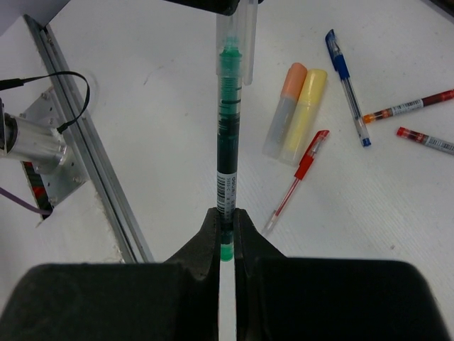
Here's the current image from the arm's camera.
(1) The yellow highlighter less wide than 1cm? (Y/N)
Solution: N
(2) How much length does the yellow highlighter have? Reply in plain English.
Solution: Estimated 12cm.
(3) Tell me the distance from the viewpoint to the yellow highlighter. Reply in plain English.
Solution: Roughly 33cm from the viewpoint.
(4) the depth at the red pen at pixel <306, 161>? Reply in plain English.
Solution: 33cm or so.
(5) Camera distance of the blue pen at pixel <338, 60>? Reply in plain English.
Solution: About 33cm.
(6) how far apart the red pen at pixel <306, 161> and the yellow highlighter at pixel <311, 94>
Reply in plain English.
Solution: Estimated: 8cm.
